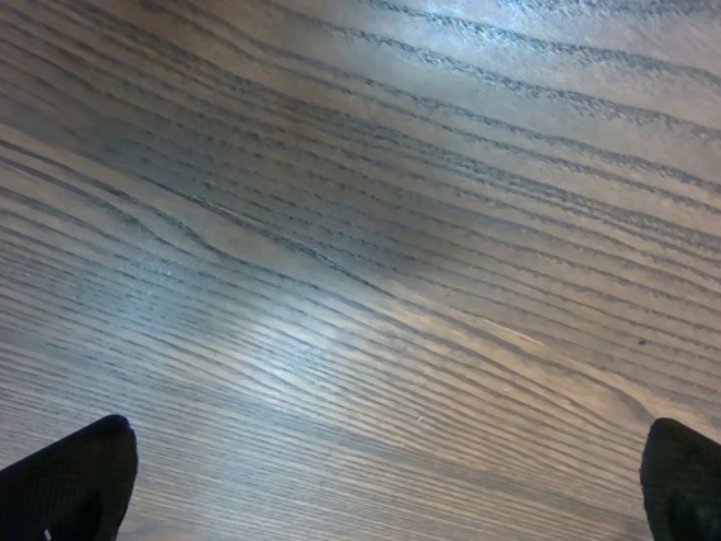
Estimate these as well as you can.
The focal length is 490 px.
What's the z-distance of the spot at pixel (475, 347) from the camera (cm)? A rough figure will do. Answer in JSON.
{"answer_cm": 19}

Is the spot at pixel (353, 51) set back farther from the camera than the spot at pixel (472, 235)? Answer in JSON.
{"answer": false}

What is the direct line distance between the spot at pixel (703, 36) and the spot at pixel (472, 235) (cm)? A rough figure will do. Answer in JSON.
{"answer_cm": 9}

